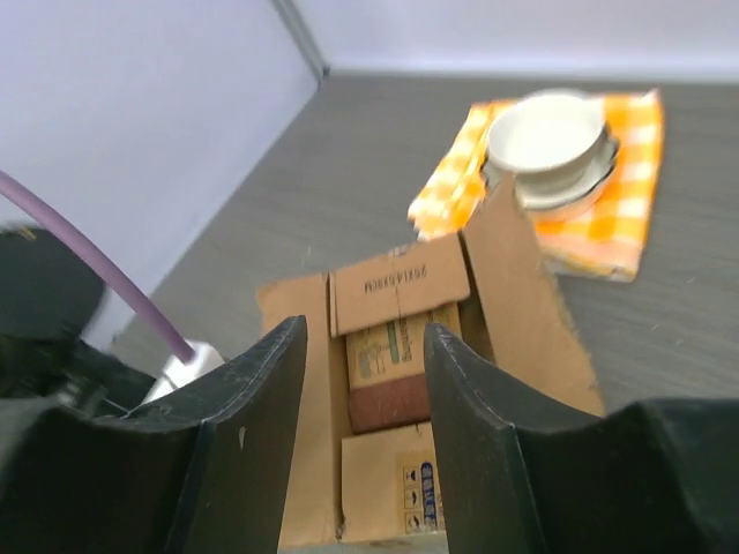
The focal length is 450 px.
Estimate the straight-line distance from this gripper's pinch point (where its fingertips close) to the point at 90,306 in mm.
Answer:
143

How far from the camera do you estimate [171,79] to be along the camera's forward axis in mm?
722

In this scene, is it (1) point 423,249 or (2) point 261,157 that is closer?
(1) point 423,249

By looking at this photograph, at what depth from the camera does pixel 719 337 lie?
0.374 meters

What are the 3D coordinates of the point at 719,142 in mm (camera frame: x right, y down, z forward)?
(366, -141, 470)

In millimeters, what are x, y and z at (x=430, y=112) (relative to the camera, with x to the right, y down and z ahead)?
(90, -250, 687)

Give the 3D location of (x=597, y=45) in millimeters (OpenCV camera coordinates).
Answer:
(298, -304, 588)

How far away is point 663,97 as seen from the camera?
531mm

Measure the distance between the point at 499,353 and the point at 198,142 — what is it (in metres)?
0.662

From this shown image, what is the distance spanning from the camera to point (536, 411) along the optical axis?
0.073 m

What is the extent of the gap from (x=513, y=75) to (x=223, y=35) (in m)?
0.487

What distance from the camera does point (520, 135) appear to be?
48.1 centimetres

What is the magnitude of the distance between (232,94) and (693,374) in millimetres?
789

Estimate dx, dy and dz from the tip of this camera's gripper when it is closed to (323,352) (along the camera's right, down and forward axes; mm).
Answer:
(-41, 52, 265)

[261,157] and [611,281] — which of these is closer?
[611,281]

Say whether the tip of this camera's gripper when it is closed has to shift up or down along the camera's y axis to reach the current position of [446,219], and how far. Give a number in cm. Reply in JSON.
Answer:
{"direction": "up", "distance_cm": 8.5}

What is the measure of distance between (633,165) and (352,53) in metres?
0.577

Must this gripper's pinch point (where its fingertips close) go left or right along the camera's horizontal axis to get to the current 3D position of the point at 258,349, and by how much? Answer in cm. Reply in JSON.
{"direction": "left", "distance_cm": 2.5}

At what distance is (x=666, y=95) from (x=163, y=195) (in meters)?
0.746

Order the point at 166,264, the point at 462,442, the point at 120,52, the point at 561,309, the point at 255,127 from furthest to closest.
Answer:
1. the point at 255,127
2. the point at 166,264
3. the point at 120,52
4. the point at 561,309
5. the point at 462,442

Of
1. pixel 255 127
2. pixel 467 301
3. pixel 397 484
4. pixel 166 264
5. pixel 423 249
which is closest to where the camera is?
pixel 397 484

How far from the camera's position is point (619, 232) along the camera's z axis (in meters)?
0.439

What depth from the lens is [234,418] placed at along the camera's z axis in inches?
2.85

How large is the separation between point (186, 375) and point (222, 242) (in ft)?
1.668

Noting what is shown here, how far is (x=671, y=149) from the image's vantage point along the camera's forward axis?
488 millimetres

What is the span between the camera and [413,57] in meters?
0.775

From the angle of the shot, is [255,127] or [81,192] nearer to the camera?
[81,192]
